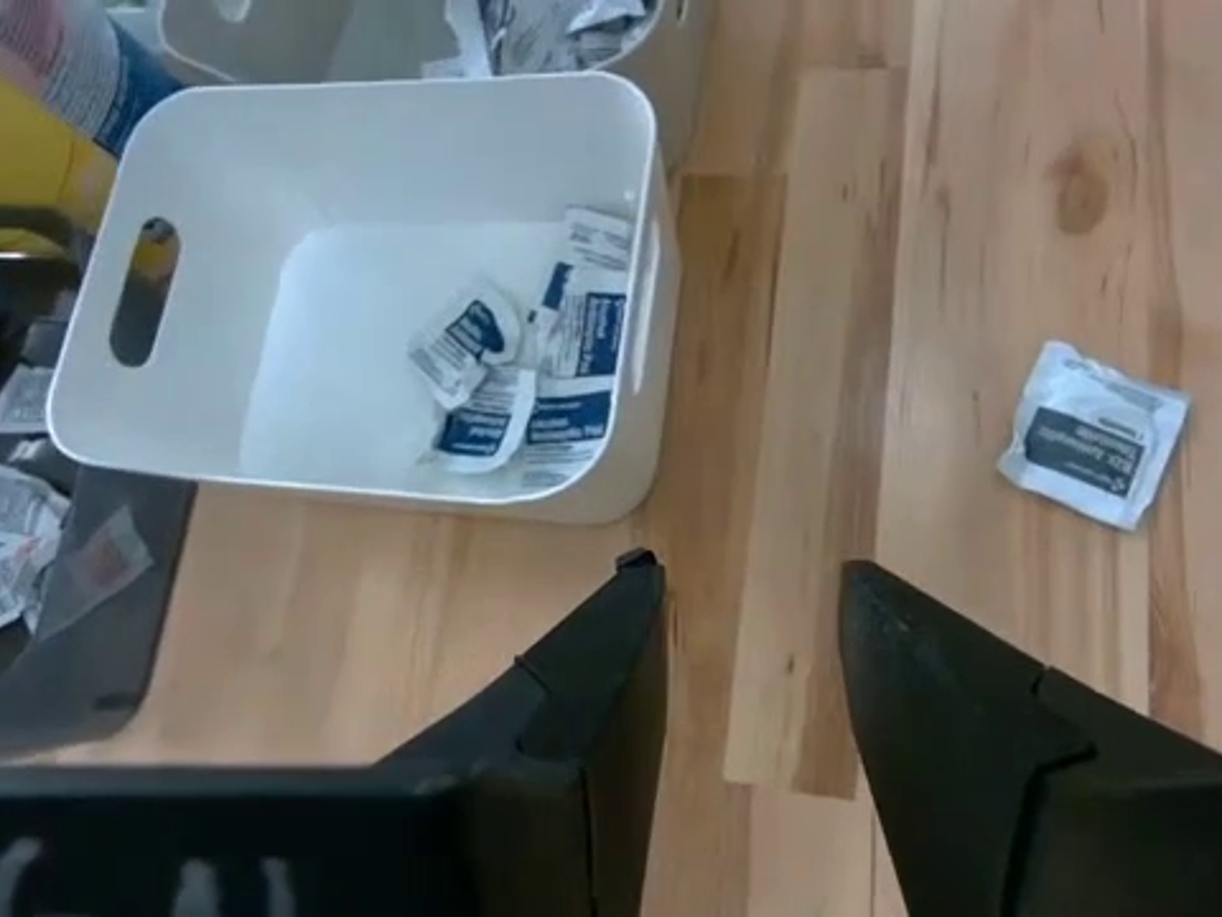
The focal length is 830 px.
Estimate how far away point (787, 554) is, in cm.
29.0
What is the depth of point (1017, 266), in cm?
30.1
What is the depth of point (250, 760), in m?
0.309
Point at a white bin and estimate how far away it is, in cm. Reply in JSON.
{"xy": [357, 281], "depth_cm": 34.9}
